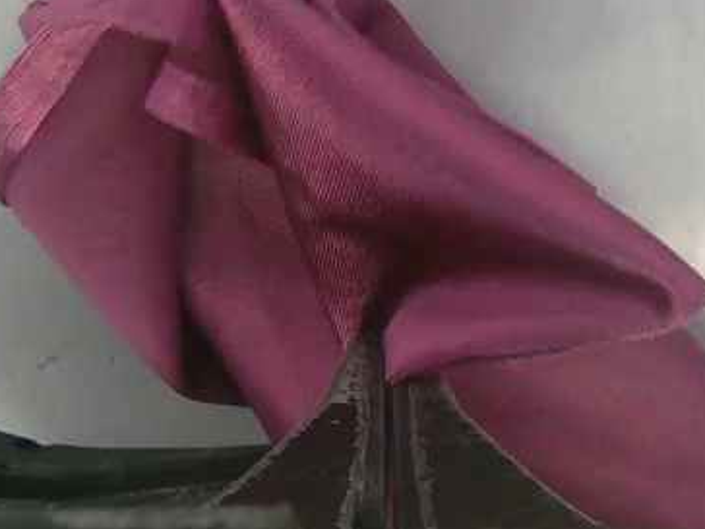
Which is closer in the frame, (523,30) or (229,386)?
(523,30)

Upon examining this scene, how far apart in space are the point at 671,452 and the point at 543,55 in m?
0.076

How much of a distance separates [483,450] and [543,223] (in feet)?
0.141

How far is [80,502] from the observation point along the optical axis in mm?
168

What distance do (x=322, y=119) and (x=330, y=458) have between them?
0.057 metres

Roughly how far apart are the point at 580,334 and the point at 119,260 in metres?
0.086

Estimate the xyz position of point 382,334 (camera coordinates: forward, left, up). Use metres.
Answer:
(0.139, -0.005, -0.012)

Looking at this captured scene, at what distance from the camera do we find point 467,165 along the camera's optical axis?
0.126m

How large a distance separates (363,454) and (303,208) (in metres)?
0.055

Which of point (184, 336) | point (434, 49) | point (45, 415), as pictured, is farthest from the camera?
point (45, 415)

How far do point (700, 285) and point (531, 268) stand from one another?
3.6 centimetres

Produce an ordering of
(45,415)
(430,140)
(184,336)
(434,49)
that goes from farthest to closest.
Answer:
(45,415) → (184,336) → (434,49) → (430,140)

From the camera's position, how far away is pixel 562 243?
12.6 centimetres

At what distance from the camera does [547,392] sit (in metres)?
0.151

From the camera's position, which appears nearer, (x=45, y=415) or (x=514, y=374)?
(x=514, y=374)

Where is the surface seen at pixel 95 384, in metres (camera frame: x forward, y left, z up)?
(0.211, 0.063, -0.030)

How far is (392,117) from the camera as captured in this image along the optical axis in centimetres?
12.7

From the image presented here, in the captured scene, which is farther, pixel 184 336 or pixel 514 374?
pixel 184 336

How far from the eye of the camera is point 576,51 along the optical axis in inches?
5.50

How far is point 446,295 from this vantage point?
0.134m

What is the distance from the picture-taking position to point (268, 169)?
0.154 metres

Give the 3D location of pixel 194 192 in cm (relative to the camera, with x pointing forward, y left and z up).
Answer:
(16.2, 3.0, 1.4)

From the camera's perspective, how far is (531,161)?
0.423 feet
